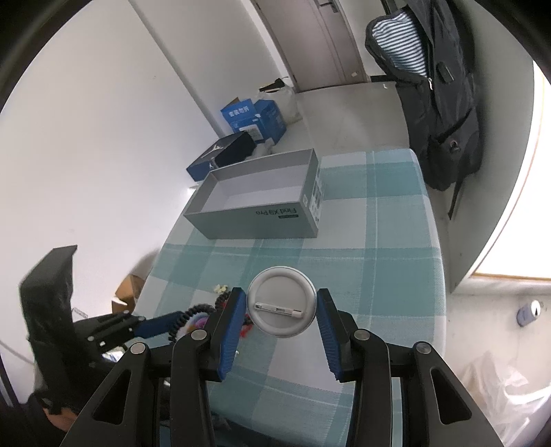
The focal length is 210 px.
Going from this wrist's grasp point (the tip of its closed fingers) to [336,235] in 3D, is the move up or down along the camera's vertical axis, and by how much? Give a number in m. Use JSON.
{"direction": "up", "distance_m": 0.040}

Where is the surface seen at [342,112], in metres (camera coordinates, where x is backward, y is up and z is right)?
(-1.372, 0.970, 0.470)

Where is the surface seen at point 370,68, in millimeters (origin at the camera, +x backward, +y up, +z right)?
(-1534, 1771, 929)

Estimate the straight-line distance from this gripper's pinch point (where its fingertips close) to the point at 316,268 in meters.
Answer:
0.106

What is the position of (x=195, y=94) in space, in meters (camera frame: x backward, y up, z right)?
(-1.073, 0.951, -0.563)

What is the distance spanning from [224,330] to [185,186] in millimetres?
1220

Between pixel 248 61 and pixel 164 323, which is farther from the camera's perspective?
pixel 248 61

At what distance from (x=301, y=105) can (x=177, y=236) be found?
191.3cm

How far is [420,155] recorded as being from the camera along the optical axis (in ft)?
1.153

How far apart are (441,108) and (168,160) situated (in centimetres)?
120.4

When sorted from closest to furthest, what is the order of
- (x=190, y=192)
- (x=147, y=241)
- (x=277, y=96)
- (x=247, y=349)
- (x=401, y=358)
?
(x=401, y=358), (x=247, y=349), (x=147, y=241), (x=190, y=192), (x=277, y=96)

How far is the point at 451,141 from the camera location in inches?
10.14

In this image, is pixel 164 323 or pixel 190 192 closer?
pixel 164 323

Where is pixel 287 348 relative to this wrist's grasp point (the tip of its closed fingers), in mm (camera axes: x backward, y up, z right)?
(-58, -71, 5)

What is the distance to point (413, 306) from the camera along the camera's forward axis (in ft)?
0.523

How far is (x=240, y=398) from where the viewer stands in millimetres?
169

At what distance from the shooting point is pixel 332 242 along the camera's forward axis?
238mm

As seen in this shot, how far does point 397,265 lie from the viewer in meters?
0.188

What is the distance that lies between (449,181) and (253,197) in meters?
0.419

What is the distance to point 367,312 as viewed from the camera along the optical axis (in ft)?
0.582

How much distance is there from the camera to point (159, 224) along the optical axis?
3.298 ft

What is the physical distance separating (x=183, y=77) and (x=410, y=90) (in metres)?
1.335

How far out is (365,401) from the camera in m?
0.044

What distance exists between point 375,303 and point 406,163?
210 millimetres

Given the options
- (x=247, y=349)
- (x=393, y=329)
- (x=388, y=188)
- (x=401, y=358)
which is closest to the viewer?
(x=401, y=358)

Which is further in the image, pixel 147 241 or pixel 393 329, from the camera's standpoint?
pixel 147 241

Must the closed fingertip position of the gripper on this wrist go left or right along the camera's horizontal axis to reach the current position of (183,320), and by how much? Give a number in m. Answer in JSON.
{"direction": "left", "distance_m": 0.100}
